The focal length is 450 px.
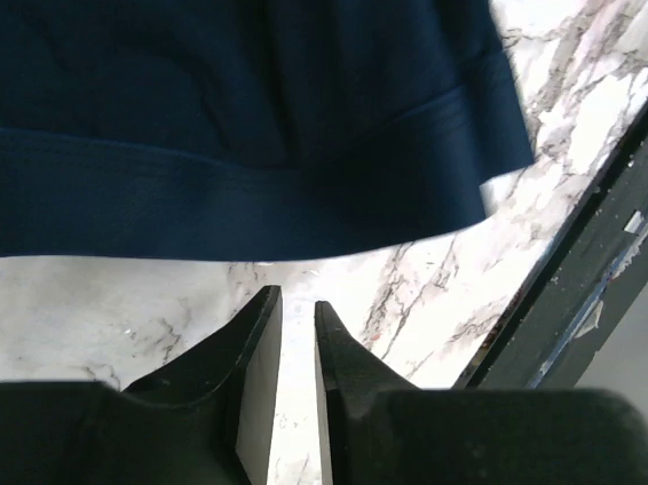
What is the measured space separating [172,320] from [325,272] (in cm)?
6.9

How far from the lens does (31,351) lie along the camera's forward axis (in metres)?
0.15

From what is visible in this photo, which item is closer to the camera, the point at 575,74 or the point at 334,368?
the point at 334,368

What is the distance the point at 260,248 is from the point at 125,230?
0.126 feet

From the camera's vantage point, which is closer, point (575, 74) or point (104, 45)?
point (104, 45)

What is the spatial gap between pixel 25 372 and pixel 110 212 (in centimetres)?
8.1

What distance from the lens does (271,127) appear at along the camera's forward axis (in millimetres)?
143

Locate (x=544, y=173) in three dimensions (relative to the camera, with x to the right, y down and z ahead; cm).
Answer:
(12.3, -3.9, 25.5)

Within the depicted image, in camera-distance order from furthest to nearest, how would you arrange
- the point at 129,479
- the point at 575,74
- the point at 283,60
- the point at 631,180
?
the point at 631,180, the point at 575,74, the point at 283,60, the point at 129,479

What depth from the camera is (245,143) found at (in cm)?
14.1

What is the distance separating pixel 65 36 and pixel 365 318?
170 millimetres

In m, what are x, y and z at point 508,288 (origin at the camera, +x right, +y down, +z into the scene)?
(0.115, 0.029, 0.281)

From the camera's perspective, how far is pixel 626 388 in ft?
1.47

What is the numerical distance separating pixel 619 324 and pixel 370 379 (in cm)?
38.6

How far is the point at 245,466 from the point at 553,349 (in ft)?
1.07

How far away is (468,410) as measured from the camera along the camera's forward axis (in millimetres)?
32

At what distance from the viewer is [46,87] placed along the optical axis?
0.11 metres

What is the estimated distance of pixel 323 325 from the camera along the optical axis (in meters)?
0.11

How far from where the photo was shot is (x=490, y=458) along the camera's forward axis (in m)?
0.03

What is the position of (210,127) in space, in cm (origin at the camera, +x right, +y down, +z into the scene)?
(-3.5, -3.5, 13.6)

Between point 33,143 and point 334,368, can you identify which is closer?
point 334,368

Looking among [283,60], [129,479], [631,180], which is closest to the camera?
[129,479]

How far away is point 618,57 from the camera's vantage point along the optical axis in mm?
249
